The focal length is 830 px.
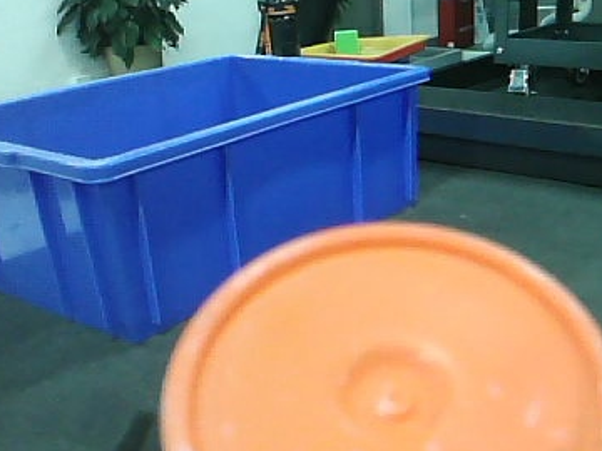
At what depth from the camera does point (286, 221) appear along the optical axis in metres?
0.855

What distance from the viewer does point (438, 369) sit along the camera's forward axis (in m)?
0.090

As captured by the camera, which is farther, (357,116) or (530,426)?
(357,116)

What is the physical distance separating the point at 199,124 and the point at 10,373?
479mm

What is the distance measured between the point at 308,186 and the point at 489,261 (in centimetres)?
76.9

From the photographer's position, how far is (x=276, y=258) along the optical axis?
104mm

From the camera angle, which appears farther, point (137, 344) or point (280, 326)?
point (137, 344)

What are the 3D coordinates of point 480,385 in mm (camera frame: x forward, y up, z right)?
(88, -17, 19)

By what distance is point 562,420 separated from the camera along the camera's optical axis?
84mm

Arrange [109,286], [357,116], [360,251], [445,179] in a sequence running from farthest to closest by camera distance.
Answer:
[445,179], [357,116], [109,286], [360,251]

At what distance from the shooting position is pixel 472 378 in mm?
89

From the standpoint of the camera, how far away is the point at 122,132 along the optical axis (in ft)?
3.431

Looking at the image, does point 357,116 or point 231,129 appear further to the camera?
point 357,116

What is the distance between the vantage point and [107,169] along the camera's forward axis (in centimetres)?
67.3

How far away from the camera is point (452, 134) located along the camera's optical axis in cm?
112.9

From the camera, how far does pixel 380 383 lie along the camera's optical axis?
0.293 ft

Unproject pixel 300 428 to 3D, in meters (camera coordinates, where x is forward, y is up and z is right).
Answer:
(0.086, -0.021, 0.000)

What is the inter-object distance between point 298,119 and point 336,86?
0.753ft

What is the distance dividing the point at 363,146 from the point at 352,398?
83.8cm

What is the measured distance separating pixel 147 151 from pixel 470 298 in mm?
625

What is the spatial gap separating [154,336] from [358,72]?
0.405 meters

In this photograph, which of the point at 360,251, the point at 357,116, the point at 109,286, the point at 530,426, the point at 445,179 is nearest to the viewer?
the point at 530,426

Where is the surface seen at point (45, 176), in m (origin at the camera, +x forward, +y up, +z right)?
(0.728, 0.041, -0.215)
